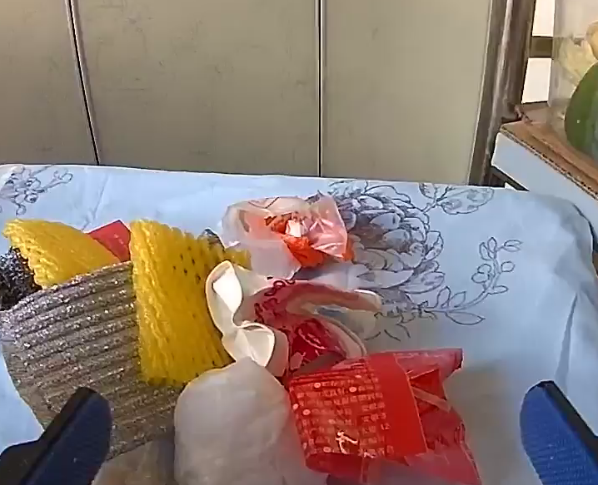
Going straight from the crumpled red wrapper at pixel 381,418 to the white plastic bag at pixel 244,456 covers 5.0 centimetres.
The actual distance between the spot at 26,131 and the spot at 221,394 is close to 70.3 centimetres.
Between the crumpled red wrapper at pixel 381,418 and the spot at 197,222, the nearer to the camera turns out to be the crumpled red wrapper at pixel 381,418.
